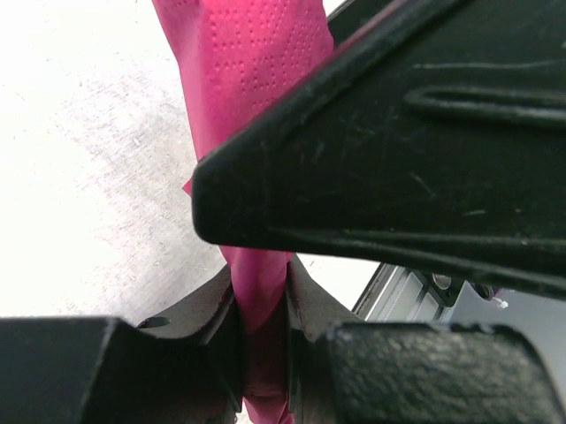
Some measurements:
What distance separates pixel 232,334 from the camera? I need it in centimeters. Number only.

6.2

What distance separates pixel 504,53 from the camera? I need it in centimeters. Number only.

4.2

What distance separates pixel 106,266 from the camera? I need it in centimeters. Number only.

21.6

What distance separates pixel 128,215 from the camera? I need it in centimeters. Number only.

22.9

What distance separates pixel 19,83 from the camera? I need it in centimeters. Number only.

21.4

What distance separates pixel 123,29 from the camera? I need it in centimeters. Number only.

25.6

